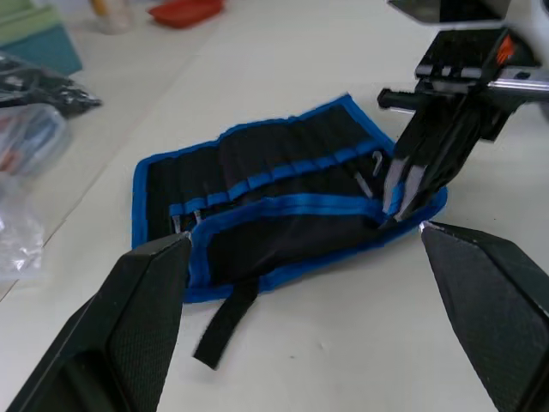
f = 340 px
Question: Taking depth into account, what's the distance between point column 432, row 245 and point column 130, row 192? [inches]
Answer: Around 9.6 inches.

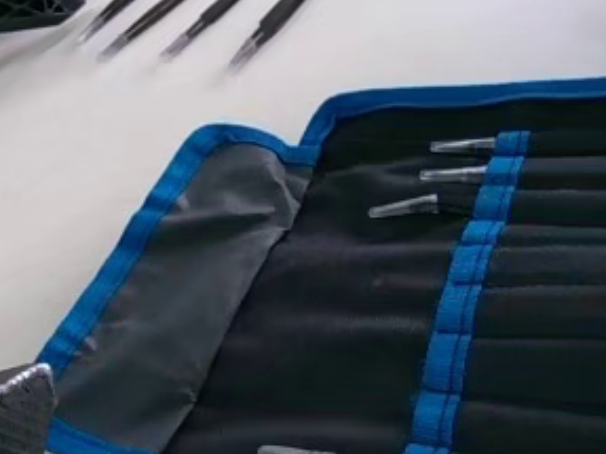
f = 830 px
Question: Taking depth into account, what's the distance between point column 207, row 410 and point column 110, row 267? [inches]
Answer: Around 3.1 inches.

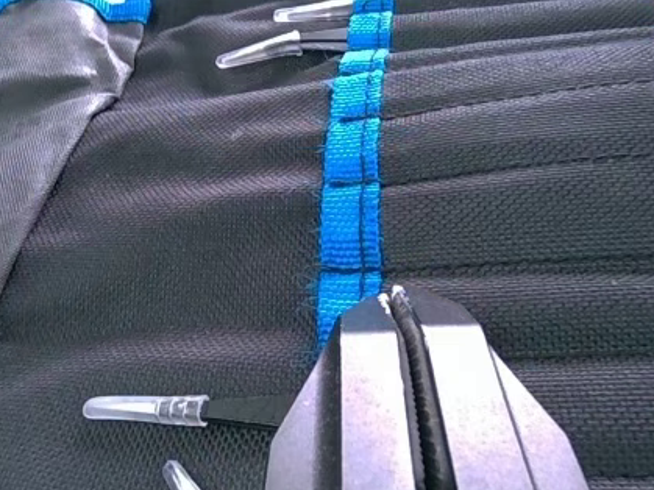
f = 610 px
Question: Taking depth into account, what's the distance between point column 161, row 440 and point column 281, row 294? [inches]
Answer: Around 1.4 inches.

